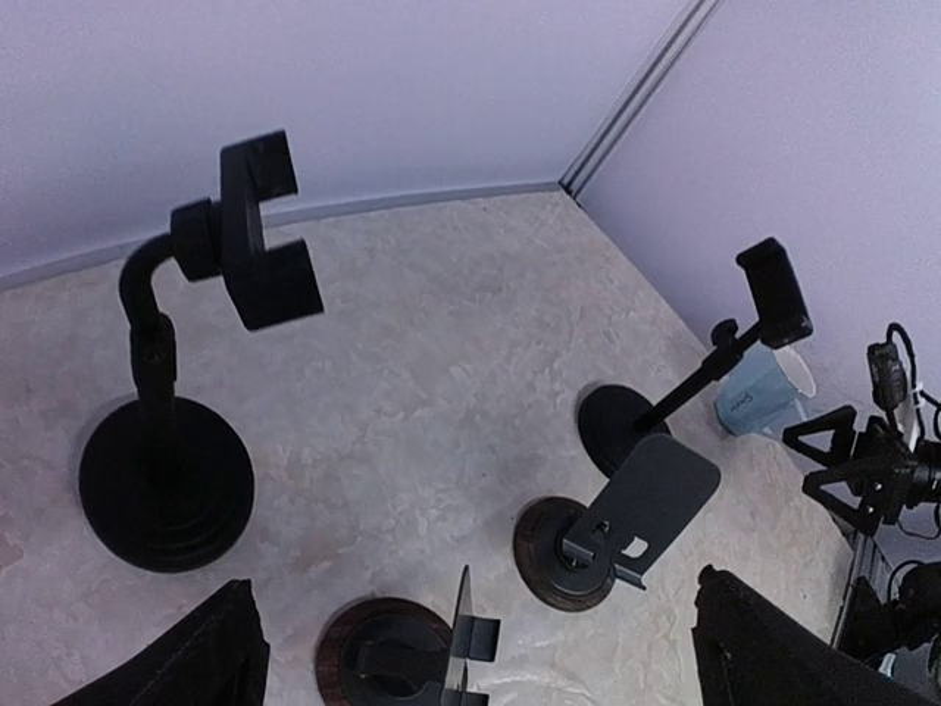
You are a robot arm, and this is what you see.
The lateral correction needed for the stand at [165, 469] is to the left.
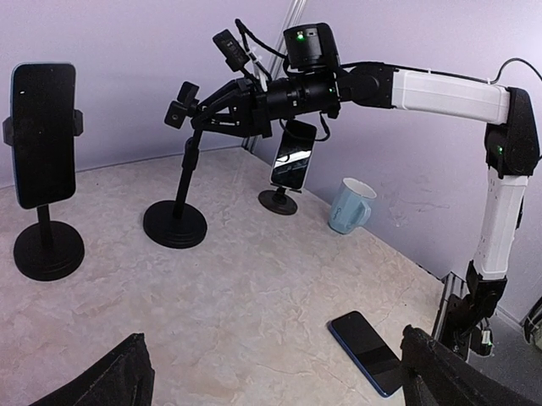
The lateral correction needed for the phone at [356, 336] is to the right.
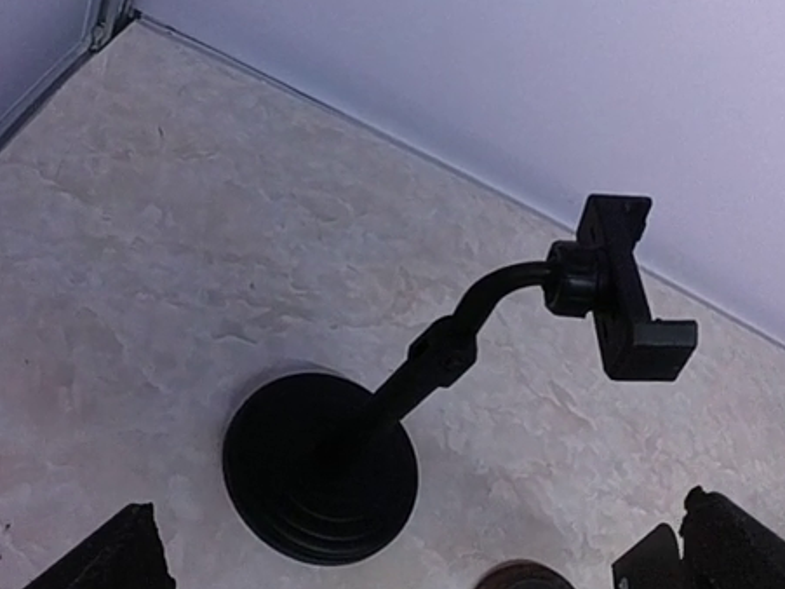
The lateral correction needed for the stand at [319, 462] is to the left.
